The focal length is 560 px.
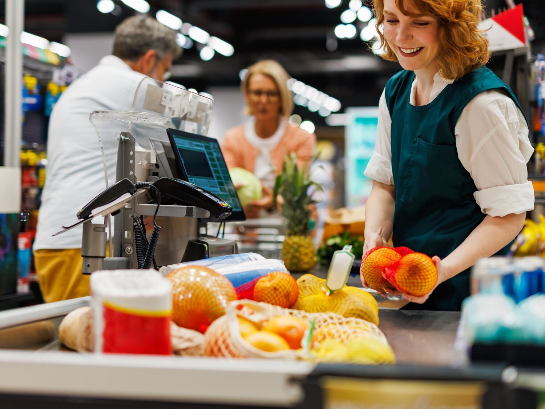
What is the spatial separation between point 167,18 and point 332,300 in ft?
24.4

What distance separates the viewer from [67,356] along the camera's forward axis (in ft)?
2.95

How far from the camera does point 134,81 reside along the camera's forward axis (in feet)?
9.22

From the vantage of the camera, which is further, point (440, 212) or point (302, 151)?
point (302, 151)

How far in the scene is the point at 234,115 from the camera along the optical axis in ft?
50.4

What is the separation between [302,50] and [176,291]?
40.6 ft

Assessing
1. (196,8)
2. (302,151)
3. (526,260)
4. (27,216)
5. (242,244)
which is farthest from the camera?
(196,8)

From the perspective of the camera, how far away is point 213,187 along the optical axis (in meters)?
1.96

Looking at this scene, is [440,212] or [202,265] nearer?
[202,265]

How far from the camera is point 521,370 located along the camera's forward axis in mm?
804

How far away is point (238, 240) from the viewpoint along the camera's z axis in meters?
3.15

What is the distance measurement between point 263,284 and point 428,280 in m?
0.40

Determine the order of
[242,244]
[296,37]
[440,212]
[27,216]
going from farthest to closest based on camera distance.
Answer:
[296,37] → [242,244] → [27,216] → [440,212]

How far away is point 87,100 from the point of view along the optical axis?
2.87m

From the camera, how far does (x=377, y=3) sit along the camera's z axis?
1890mm

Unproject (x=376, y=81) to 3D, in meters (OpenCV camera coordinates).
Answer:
(3.24, -3.83, 17.56)

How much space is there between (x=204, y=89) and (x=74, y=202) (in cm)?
1328

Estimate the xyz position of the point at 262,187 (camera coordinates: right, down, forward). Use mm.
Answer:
(-67, -115, 3797)

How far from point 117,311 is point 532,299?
65cm

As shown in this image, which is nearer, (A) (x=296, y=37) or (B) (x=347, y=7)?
(B) (x=347, y=7)

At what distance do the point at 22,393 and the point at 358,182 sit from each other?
418 inches

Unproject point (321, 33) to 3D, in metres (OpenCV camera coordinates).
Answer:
(1.04, -3.61, 11.87)

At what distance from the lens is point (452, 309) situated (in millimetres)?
1771
